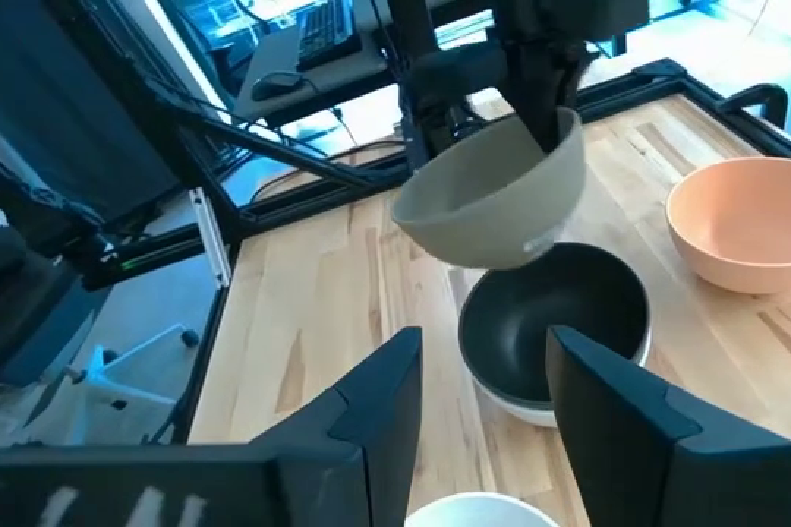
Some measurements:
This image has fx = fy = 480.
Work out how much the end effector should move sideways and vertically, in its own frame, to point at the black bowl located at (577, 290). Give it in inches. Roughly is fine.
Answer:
Move 4 inches right and 4 inches down.
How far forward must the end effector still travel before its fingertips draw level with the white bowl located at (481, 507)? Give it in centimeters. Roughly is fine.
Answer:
About 14 centimeters, forward only.
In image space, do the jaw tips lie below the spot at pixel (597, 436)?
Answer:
No.
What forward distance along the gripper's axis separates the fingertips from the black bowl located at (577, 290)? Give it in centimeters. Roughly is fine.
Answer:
28 centimeters along the approach axis.
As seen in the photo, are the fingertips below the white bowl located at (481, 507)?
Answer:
No.
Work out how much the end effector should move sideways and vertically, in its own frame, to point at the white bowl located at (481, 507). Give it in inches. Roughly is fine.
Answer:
It's 1 inch right and 8 inches down in the gripper's frame.
